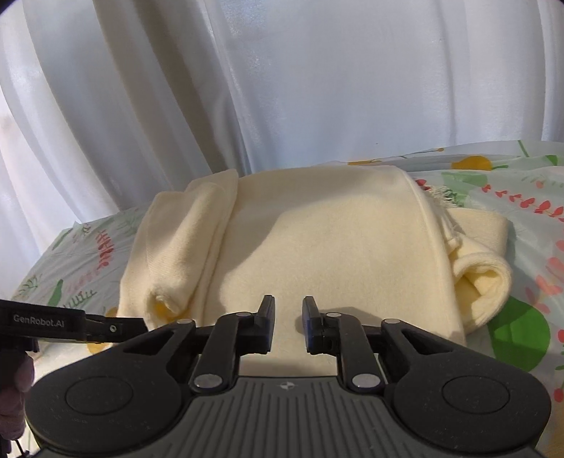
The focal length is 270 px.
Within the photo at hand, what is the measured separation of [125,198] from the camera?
0.477m

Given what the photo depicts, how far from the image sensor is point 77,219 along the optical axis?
56.0cm

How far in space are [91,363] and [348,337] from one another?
0.076m

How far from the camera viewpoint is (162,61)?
1.026 ft

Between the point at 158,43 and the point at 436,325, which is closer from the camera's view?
the point at 436,325

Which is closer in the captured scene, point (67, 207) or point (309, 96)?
point (309, 96)

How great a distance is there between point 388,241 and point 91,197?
60.2 cm

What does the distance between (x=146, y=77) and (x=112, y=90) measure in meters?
0.069

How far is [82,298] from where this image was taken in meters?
0.300

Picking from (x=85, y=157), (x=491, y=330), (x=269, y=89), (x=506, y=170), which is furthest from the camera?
(x=85, y=157)

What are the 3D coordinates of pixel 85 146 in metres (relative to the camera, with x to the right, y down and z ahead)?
(-0.383, -0.165, 0.403)

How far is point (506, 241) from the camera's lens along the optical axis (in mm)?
162

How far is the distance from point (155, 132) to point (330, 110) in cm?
27.4

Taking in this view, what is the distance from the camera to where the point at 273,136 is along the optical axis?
1.279ft

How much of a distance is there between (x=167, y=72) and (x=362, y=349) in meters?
0.420

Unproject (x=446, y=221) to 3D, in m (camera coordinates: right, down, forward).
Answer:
(0.122, -0.007, 0.172)

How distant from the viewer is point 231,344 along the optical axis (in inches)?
2.84

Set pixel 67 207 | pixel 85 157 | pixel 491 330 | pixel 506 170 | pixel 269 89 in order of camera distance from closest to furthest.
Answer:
pixel 491 330, pixel 506 170, pixel 269 89, pixel 85 157, pixel 67 207

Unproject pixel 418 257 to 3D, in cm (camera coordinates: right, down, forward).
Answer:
(9.4, 1.9, 16.7)

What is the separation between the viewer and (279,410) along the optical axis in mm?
46

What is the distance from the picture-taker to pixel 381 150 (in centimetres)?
38.0

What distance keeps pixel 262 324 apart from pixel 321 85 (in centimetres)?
33.6

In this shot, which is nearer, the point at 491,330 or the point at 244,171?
the point at 491,330
